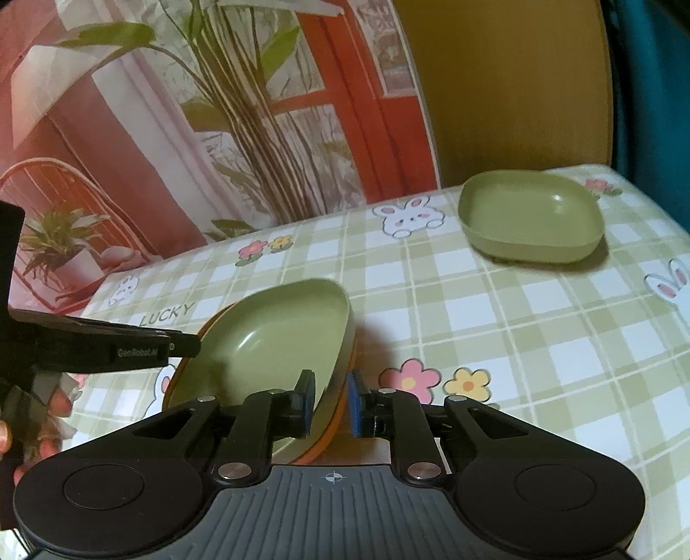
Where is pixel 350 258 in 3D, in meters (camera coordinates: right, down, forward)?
(0.012, -0.042, 0.323)

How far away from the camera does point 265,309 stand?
236mm

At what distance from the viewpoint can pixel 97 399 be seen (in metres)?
0.266

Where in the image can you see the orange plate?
(340,409)

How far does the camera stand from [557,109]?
1.043 feet

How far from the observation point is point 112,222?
18.75 inches

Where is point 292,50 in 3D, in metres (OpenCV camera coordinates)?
(-0.057, -0.305, 0.302)

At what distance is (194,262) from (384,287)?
293 millimetres

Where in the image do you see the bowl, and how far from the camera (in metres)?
[531,220], 0.282 metres

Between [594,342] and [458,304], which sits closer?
[594,342]

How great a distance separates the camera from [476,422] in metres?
0.071

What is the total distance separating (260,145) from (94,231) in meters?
0.387

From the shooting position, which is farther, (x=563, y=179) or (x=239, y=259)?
(x=239, y=259)

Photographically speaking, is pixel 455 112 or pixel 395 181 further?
pixel 395 181

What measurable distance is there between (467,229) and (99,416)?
1.312 ft

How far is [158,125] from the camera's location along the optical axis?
361 millimetres

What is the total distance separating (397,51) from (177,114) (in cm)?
30.4

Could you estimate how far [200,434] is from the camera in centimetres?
6.7

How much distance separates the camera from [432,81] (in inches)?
12.85
